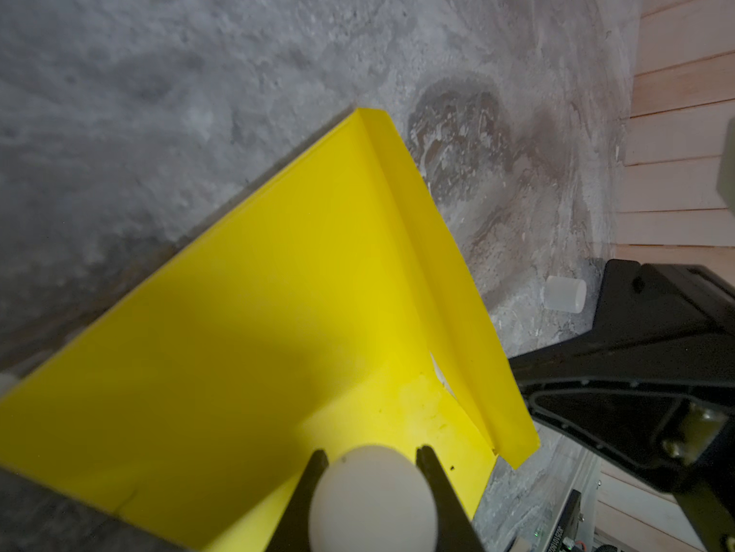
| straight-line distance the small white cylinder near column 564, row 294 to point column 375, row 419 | 8.0 inches |
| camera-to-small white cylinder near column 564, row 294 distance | 10.0 inches |
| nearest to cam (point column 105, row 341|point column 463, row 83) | point column 105, row 341 |
